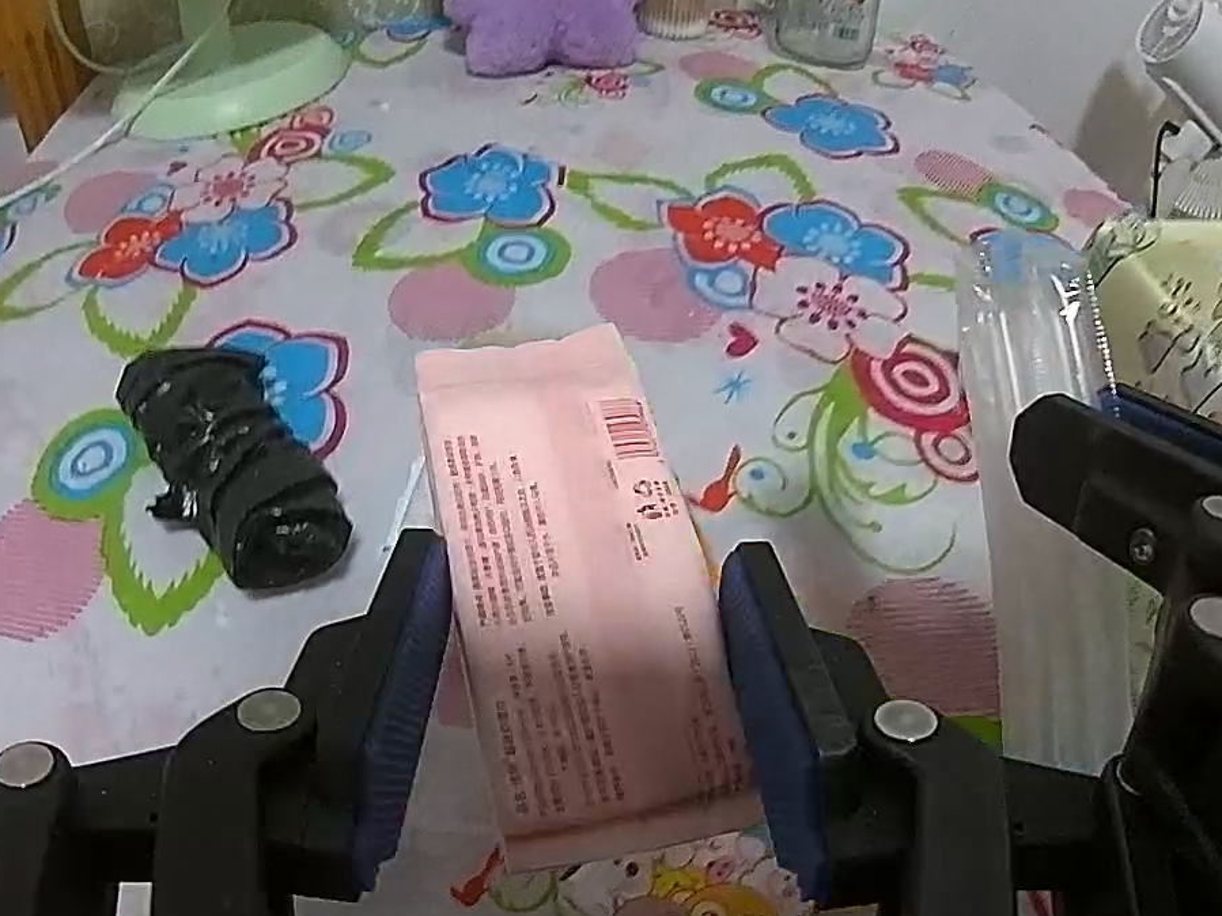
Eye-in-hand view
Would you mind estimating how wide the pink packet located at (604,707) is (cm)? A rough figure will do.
4 cm
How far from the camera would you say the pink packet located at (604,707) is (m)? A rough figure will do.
0.11 m
